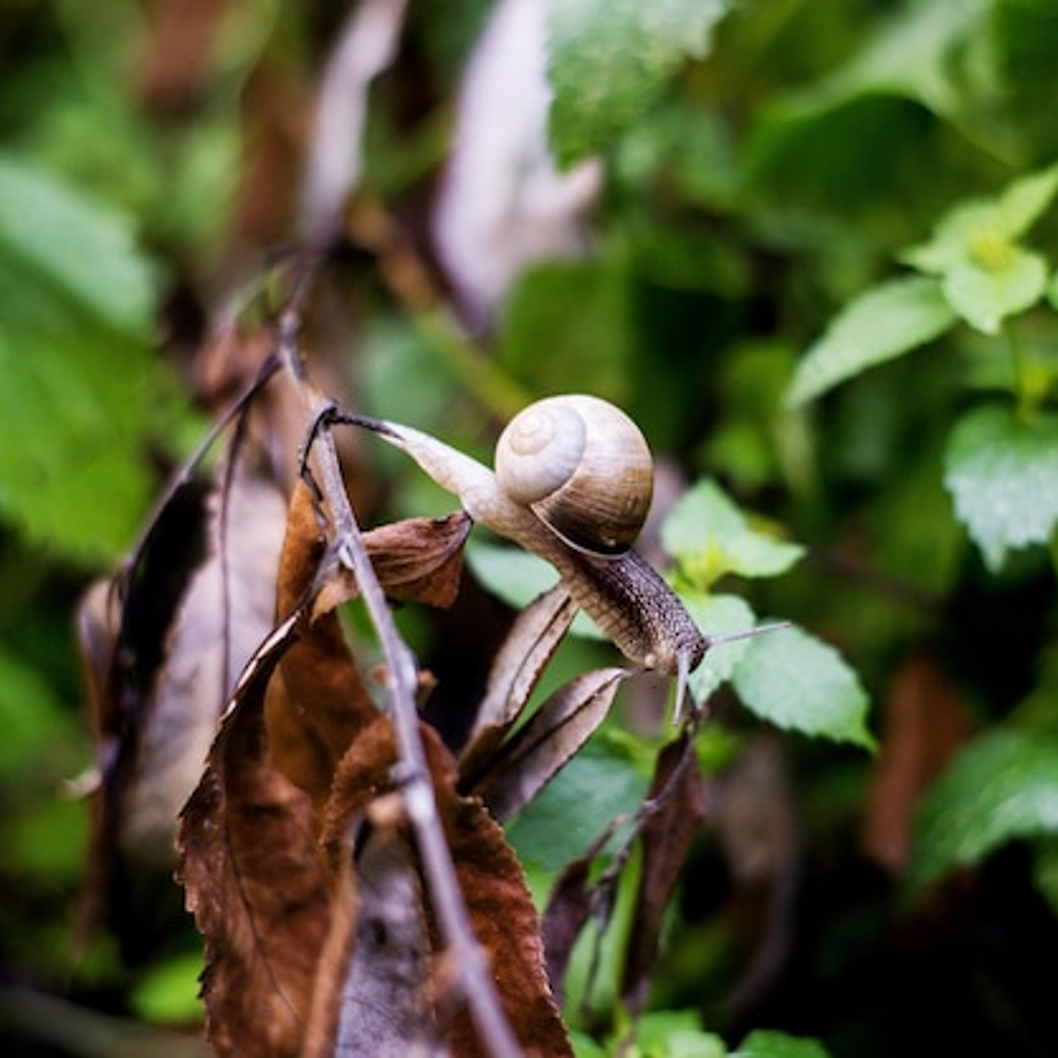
teleop here, will the curled dry leaf at (170, 666) fit between the pads at 4 centimeters open? Answer yes or no. -> yes
Is the snail shell small enough across to fit a 4.4 centimeters opening? Answer yes or no. -> yes
Can I get the width of the snail? -> 1.8 centimeters or so.
Figure out the length of the curled dry leaf at (170, 666). -> Around 6.5 centimeters, longest side.
The length of the snail is what? -> 5.1 centimeters.
